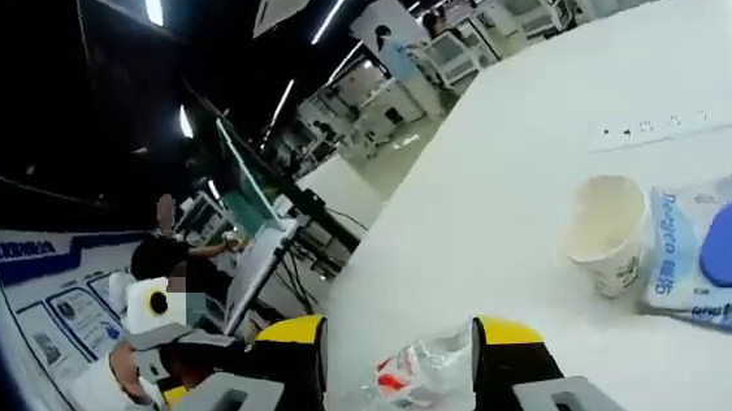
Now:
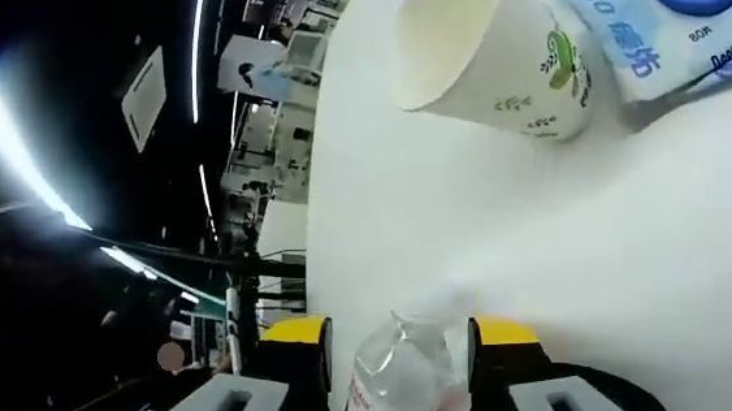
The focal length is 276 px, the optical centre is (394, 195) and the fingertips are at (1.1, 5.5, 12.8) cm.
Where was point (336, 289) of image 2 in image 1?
[375, 280]
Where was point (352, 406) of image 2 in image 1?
[393, 367]
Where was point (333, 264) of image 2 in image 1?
[383, 258]
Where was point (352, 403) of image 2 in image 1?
[394, 366]
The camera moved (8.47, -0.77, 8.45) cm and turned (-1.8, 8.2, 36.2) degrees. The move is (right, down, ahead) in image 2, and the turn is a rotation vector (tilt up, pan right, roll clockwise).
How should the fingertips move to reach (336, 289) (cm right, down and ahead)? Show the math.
In image 1: (375, 280)
Lens distortion: too large to triangulate
Estimated depth ≈ 34.8 cm
Right of the camera ≈ -7.8 cm
Down from the camera ≈ 12.6 cm
Offset = (right, down, depth) − fingertips = (-7.8, 12.6, 34.8) − (1.1, 5.5, 12.8) = (-8.9, 7.1, 22.0) cm
Is that point where the fingertips would close? no
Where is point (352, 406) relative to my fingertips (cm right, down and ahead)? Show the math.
In image 1: (393, 367)
Lens distortion: too large to triangulate
Estimated depth ≈ 13.5 cm
Right of the camera ≈ -2.6 cm
Down from the camera ≈ 13.4 cm
Offset = (right, down, depth) − fingertips = (-2.6, 13.4, 13.5) − (1.1, 5.5, 12.8) = (-3.7, 7.9, 0.7) cm
Is that point where the fingertips would close? no
